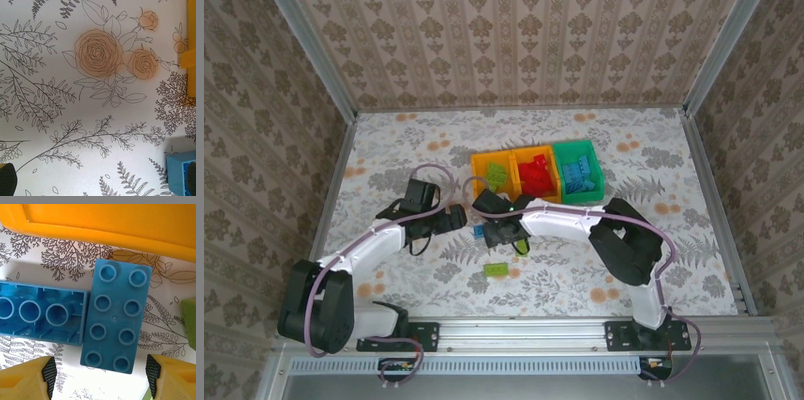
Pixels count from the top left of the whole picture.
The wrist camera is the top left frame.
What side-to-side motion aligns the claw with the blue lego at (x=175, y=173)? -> Best guess: 6.3cm right.
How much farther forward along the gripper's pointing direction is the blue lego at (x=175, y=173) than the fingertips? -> Estimated 3.8cm.
